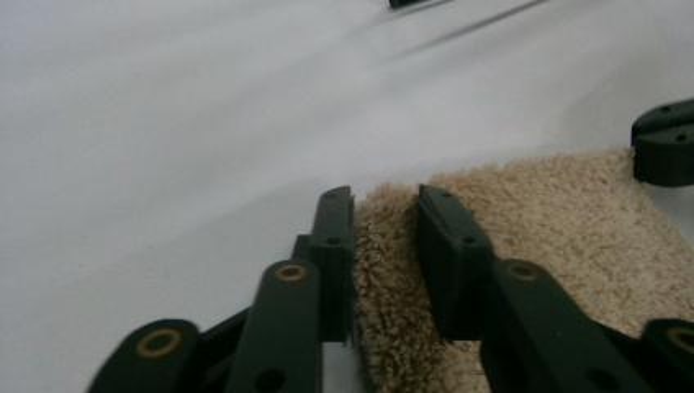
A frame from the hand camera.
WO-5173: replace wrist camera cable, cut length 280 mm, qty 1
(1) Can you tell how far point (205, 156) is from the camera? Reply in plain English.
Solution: It's roughly 11.9 centimetres from the lens.
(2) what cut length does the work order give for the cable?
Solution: 280 mm
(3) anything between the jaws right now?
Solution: edge of a fuzzy, fabric-like piece
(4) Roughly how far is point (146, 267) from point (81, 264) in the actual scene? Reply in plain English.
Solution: I'd say 1.7 centimetres.
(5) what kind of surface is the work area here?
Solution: It's a plain white surface that looks smooth, with a few faint shadows or creases.
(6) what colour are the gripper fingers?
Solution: black
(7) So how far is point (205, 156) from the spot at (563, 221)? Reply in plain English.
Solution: About 12.2 centimetres.
